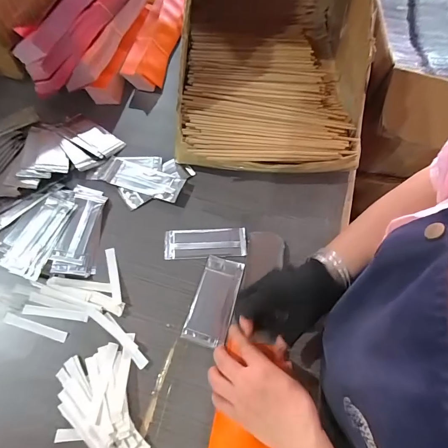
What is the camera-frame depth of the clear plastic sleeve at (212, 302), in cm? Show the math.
Edges: (228, 259), (200, 345)
Real size across the line of sight ~ 12.9 cm
Size in the image = sqrt((228 - 200)**2 + (345 - 259)**2) = 90 px
Focal length ~ 310 px
Depth = focal length * real size / size in the image = 310 * 12.9 / 90 = 44.4 cm
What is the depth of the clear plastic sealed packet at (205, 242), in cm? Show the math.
Edges: (164, 245), (246, 242)
Real size across the line of sight ~ 12.8 cm
Size in the image = sqrt((246 - 164)**2 + (245 - 242)**2) = 82 px
Depth = focal length * real size / size in the image = 310 * 12.8 / 82 = 48.4 cm
